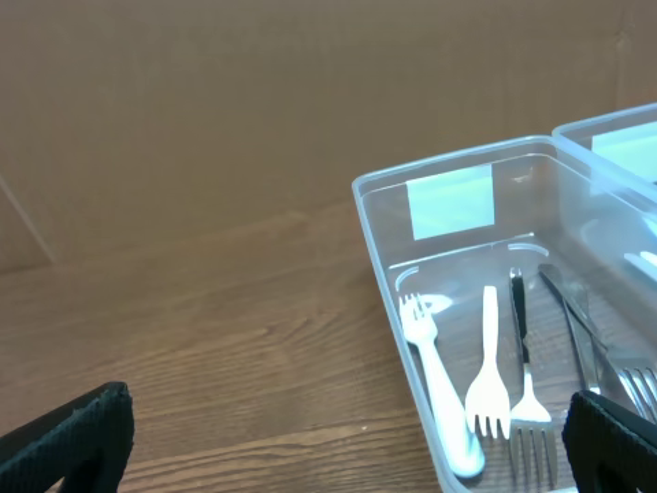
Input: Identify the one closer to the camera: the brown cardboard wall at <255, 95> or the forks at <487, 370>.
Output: The forks, by the look of it.
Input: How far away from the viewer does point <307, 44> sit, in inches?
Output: Around 20.6 in.
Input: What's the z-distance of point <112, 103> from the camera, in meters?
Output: 0.554 m or so.
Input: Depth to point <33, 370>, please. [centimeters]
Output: Approximately 43.7 cm.
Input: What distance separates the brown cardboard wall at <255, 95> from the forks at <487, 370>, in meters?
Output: Best guess: 0.420 m.
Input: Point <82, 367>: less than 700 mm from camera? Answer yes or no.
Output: Yes
